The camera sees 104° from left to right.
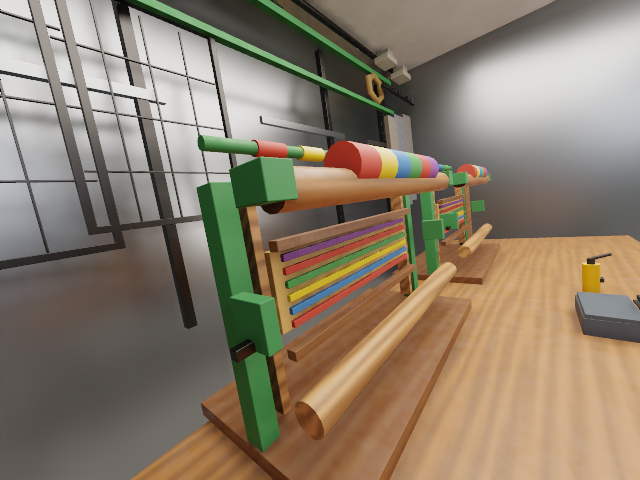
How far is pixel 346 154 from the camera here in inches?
20.76

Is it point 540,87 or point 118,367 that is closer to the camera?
point 118,367

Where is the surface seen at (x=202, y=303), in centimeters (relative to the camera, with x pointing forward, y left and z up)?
(162.3, 75.6, -40.8)

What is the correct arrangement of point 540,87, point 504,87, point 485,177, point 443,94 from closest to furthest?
point 485,177 → point 540,87 → point 504,87 → point 443,94

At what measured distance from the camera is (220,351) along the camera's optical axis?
1.70 metres

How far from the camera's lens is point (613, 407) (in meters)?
0.57

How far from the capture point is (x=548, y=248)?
1.89 m

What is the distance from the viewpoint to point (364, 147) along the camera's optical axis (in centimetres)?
54.0

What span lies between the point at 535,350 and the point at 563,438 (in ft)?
1.10

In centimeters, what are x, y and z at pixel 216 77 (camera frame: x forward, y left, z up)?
(143.4, 58.8, 92.3)

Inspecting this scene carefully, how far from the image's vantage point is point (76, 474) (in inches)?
45.80

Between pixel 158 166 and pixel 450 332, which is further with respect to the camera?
pixel 158 166

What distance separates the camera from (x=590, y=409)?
1.894ft

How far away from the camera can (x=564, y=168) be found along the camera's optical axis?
267.2 centimetres

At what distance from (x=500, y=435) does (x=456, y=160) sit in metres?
3.40

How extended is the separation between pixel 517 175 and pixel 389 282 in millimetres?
2966

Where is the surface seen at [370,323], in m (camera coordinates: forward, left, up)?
(1.052, -0.210, -0.348)

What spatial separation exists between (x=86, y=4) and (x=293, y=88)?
1416 mm

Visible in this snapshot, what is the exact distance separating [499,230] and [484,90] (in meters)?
1.68

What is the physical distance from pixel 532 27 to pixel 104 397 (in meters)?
4.65

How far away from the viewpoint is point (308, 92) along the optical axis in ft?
8.07

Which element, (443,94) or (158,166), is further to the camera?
(443,94)

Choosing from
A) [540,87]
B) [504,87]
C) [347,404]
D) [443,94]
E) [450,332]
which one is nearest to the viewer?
[347,404]
